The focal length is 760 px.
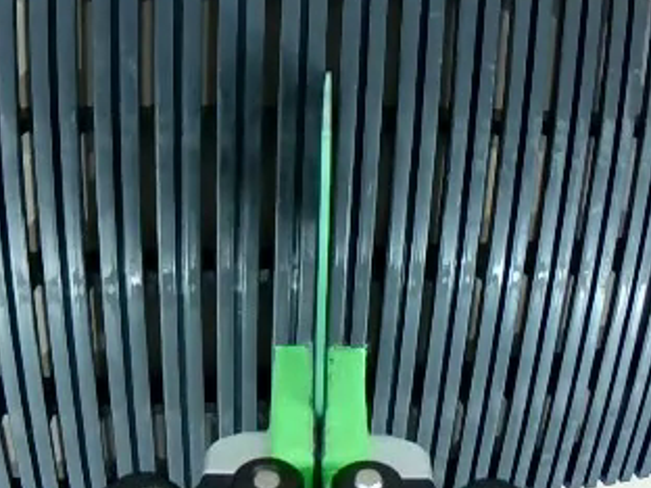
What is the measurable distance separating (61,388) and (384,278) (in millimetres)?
100

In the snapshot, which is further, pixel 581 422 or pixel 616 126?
pixel 581 422

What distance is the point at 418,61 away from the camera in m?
0.19

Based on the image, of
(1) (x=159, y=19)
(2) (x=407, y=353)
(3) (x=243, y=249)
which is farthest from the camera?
(2) (x=407, y=353)

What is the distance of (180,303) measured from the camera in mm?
207

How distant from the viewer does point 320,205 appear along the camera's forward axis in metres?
0.19

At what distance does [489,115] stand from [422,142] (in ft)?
0.07

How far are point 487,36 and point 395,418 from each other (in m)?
0.12

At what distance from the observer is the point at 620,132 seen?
210 millimetres

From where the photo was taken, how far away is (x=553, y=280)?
22.5cm

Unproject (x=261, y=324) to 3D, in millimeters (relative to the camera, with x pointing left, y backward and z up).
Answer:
(18, -215, -23)

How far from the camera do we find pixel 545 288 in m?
0.22

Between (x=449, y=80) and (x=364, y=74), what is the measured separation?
25 mm

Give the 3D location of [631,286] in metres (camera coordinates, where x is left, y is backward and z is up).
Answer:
(-0.100, -0.232, -0.015)

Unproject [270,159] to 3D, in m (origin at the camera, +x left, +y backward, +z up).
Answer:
(0.015, -0.198, 0.022)

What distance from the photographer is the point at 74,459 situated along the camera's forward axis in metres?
0.22

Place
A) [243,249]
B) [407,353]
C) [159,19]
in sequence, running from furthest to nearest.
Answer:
[407,353] → [243,249] → [159,19]

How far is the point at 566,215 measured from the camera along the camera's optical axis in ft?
0.71

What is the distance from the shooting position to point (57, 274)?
195 mm

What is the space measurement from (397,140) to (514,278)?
0.06 m

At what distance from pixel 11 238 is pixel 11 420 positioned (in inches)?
2.34

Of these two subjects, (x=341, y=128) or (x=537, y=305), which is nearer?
(x=341, y=128)

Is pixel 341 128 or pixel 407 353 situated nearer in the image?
pixel 341 128
